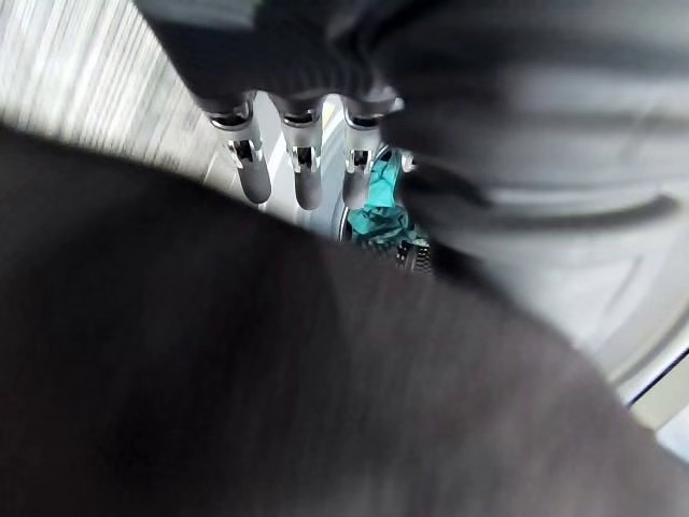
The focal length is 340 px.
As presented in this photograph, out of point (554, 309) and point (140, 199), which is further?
point (140, 199)

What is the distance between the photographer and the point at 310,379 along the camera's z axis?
0.063m

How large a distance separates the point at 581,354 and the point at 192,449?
73mm

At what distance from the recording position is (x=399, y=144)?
0.056m

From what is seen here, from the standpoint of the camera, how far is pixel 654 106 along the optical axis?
0.037 metres

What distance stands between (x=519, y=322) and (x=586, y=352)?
1.6 cm

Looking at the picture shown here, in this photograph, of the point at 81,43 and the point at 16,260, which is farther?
the point at 81,43

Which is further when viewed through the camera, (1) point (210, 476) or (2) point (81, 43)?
(2) point (81, 43)

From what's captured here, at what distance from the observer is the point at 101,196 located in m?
0.082

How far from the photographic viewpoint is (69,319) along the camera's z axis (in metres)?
0.067

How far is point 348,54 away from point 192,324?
0.184 ft

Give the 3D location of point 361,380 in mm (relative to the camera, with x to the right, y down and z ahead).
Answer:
(2, 20, 63)

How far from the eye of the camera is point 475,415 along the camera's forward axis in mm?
61

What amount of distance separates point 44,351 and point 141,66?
22.44 inches

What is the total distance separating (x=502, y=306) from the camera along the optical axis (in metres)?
0.062

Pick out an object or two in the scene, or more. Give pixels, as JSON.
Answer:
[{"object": "teal garment", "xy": [378, 210]}]

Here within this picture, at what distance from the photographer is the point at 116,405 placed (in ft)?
0.194

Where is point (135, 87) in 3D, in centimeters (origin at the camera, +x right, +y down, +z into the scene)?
(-31.3, -27.4, 48.5)
